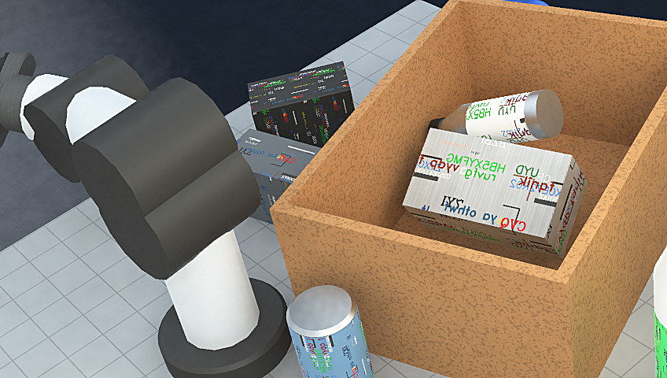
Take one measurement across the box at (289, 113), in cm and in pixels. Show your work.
Actual size ≈ 12.1 cm
Edge pixels: (254, 122), (352, 99)
Apparent size = √((352 - 254)² + (122 - 99)²) = 101 px
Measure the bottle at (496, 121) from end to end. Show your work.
Actual size ≈ 13.2 cm
Edge pixels: (445, 130), (562, 111)
Apparent size = √((562 - 445)² + (130 - 111)²) = 119 px
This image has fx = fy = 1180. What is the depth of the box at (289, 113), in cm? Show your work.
Distance from the camera = focal length × actual size / apparent size = 1180 × 12.1 / 101 = 141.4 cm
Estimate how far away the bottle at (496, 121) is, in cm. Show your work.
Distance from the camera = focal length × actual size / apparent size = 1180 × 13.2 / 119 = 130.9 cm
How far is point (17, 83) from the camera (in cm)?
136.4
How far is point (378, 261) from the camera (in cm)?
108.3
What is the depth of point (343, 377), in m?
1.085
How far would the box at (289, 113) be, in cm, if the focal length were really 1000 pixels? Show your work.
Distance from the camera = focal length × actual size / apparent size = 1000 × 12.1 / 101 = 119.8 cm
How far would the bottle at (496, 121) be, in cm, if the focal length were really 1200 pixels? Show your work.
Distance from the camera = focal length × actual size / apparent size = 1200 × 13.2 / 119 = 133.1 cm
